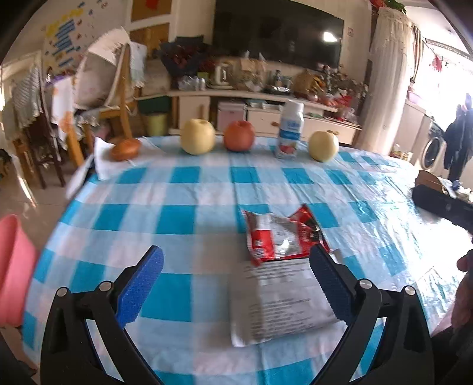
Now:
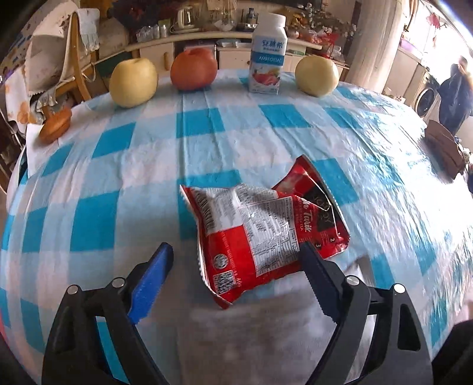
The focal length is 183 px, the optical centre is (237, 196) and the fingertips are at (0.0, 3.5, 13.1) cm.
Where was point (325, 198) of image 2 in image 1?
[315, 225]
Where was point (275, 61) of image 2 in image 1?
[294, 137]
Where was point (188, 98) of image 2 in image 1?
[234, 157]
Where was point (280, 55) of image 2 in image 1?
[298, 132]
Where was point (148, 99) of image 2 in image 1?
[207, 152]
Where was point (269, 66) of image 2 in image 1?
[290, 140]
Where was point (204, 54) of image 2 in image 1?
[249, 127]
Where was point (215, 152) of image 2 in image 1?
[255, 194]
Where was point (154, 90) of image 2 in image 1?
[212, 147]
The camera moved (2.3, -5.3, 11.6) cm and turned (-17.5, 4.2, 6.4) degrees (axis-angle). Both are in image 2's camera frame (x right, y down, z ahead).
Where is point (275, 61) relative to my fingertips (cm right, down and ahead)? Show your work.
Same point in image 1: (294, 137)
Lens distortion: too large to triangulate
Depth by eye ~ 20.6 cm
Right of the camera ~ 5.5 cm
Down from the camera ~ -19.4 cm
Offset = (right, down, depth) - fingertips = (5.5, -19.4, 20.6) - (0.0, 3.5, 13.1) = (5.5, -22.9, 7.5) cm
Between the fingers? no
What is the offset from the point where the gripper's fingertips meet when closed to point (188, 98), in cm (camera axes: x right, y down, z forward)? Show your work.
Same point in image 1: (234, 157)
Lens distortion: too large to triangulate
Depth by eye ~ 23.1 cm
Right of the camera ~ -7.2 cm
Down from the camera ~ -14.1 cm
Offset = (right, down, depth) - fingertips = (-7.2, -14.1, 23.1) - (0.0, 3.5, 13.1) = (-7.2, -17.6, 10.0) cm
Between the fingers? no
